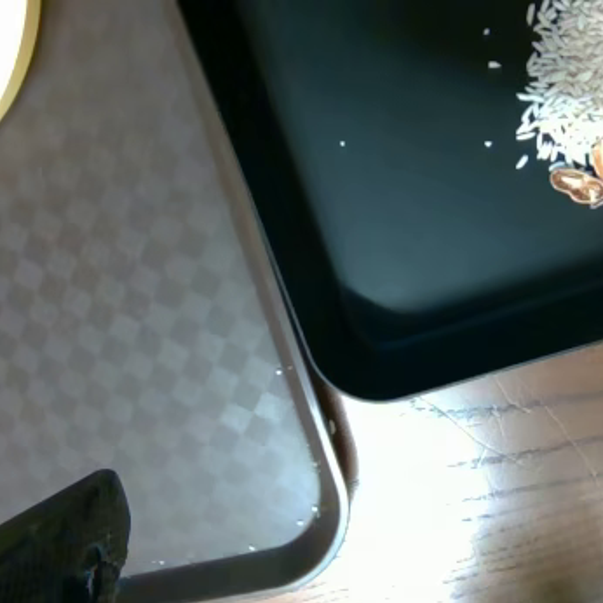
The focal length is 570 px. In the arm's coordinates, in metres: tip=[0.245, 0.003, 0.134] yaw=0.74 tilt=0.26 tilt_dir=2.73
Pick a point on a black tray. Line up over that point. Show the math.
Black tray: at (455, 276)
Going straight down, the gripper lands at: (411, 330)
Offset right in the picture ≈ 0.017 m
Offset up in the picture ≈ 0.023 m
Picture right, in the arm's axes = (cos(yaw), sin(yaw)) = (cos(0.74), sin(0.74)) = (0.738, 0.674)
Picture up, in the arm's axes = (-sin(yaw), cos(yaw)) = (-0.674, 0.738)
Move = offset right × picture right + offset up × picture up = 0.017 × (0.738, 0.674) + 0.023 × (-0.674, 0.738) = (-0.003, 0.028) m
New position = tip + move = (0.245, 0.003) + (-0.003, 0.028) = (0.242, 0.031) m
Distance to move = √((-0.003)² + 0.028²) = 0.028 m
Already lined up (within 0.02 m)? 0.028 ≥ 0.02, so no
